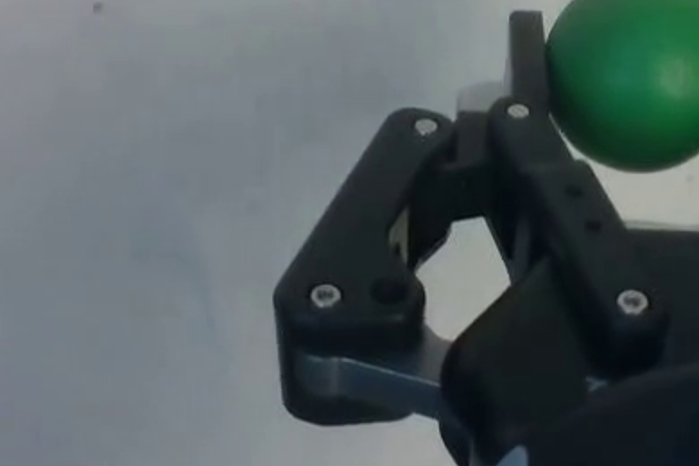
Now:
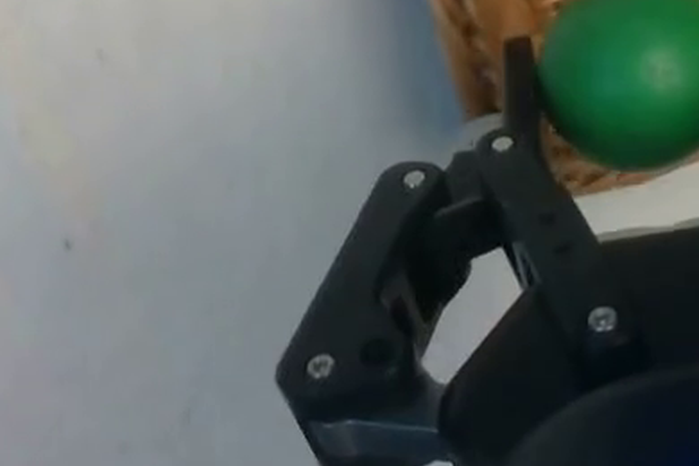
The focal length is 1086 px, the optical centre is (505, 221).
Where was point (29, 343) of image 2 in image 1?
[365, 74]
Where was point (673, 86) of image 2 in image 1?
moved
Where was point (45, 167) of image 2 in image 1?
out of view
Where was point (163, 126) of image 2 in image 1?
out of view
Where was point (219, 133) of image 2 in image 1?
out of view
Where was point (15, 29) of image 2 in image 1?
out of view
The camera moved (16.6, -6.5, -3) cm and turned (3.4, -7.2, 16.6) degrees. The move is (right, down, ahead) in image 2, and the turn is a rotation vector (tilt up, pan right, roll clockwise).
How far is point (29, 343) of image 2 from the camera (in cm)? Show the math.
Match in image 1: (365, 74)
Lens distortion: small
With the camera's turn undone = (365, 74) rotated by (-3.4, 7.2, -16.6) degrees = (474, 165)
Shift in x = 474 - 29 = 445 px
Pixels from centre = 474 - 505 = -31 px
Depth = (focal length * move right - pixels from centre * move ahead) / shift = (1086 * 16.6 - (-31) * (-3)) / 445 = (18027.6 - 93) / 445 = 17934.6 / 445 = 40.3 cm
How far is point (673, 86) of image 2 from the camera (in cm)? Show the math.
Match in image 1: it moved, so can't triangulate
Depth by eye ≈ 20.1 cm
